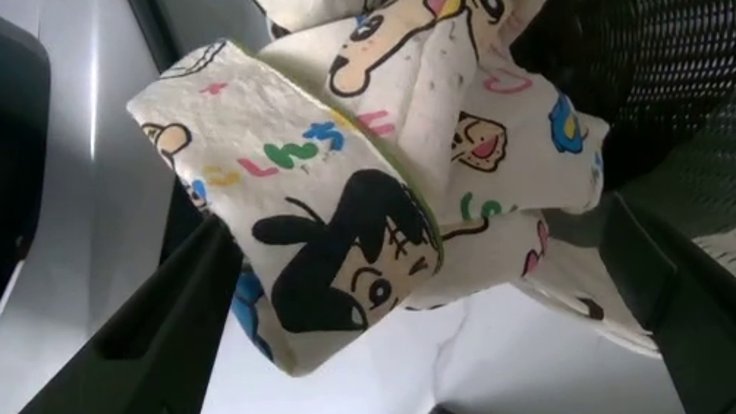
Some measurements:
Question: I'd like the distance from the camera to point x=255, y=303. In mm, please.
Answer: roughly 121 mm

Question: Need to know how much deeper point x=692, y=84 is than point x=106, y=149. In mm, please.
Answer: roughly 157 mm

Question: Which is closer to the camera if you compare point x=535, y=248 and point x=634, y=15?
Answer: point x=535, y=248

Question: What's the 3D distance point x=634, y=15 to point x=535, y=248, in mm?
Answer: roughly 492 mm

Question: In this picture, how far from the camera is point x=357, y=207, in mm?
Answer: roughly 107 mm

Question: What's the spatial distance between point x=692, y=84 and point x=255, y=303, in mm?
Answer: roughly 575 mm

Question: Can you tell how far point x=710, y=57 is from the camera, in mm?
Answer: roughly 497 mm

